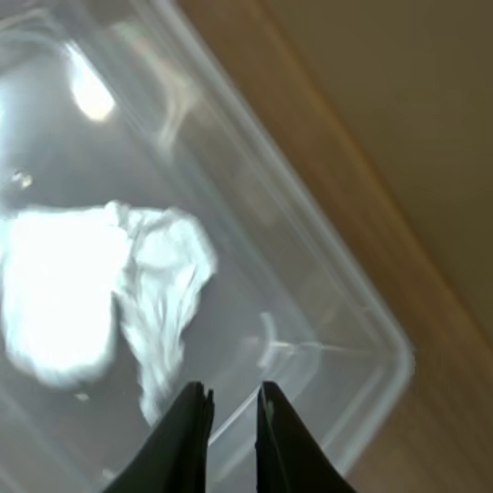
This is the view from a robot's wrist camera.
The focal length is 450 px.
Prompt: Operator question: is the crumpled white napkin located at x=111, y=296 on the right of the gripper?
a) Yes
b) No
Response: b

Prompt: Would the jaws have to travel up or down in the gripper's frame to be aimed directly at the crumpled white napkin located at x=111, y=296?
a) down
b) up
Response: a

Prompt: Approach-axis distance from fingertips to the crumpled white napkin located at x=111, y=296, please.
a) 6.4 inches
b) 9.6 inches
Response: a

